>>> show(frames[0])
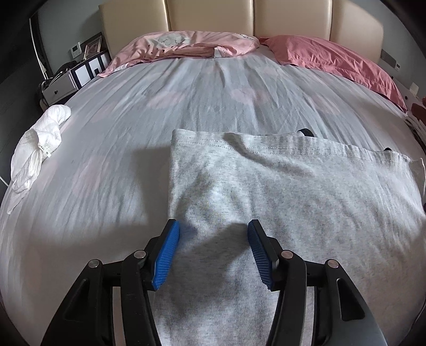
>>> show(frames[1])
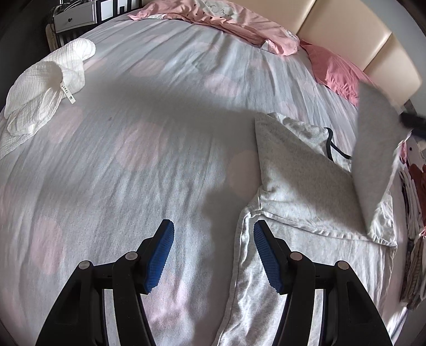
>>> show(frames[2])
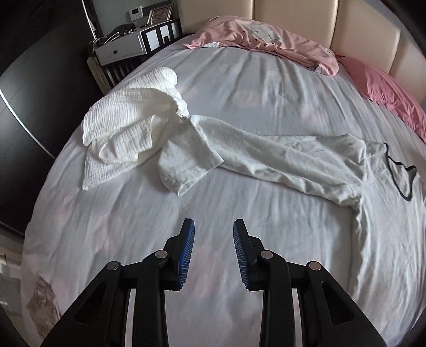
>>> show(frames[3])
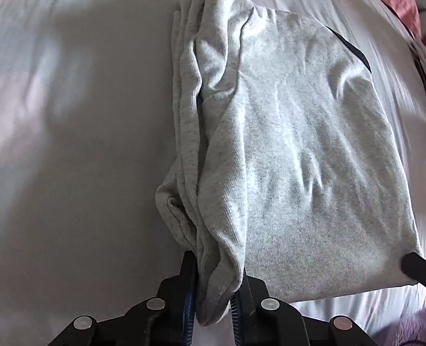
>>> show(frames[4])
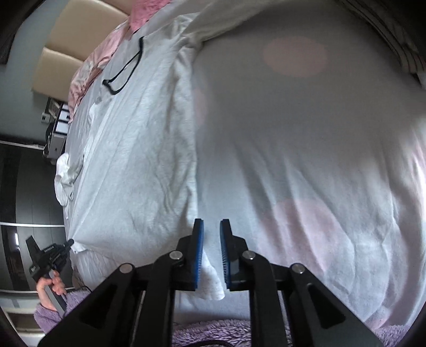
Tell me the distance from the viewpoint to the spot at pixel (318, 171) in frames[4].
10.1 cm

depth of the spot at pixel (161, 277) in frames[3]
14.9 cm

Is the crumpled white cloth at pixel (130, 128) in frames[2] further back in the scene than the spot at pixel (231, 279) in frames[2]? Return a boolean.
true

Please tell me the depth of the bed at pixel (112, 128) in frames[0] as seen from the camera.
23.2 cm

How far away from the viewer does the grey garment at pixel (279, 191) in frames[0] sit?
13.6 cm

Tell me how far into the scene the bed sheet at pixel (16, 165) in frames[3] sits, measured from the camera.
12.5 cm

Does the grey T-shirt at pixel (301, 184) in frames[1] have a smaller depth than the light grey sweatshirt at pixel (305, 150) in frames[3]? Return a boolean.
false

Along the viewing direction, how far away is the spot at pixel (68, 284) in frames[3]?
12.5 cm

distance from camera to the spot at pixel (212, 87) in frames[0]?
27.9 cm

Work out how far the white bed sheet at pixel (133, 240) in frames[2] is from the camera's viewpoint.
19.6 cm

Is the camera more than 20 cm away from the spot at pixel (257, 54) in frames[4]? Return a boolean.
false

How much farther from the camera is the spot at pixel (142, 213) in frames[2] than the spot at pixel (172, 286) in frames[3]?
13.1 cm

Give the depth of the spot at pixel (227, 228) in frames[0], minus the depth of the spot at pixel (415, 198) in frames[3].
-18.3 cm

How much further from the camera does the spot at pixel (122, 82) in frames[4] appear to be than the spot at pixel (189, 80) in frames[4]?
13.4 cm

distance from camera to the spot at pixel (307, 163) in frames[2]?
23.2 cm

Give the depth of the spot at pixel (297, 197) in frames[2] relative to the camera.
20.8 cm

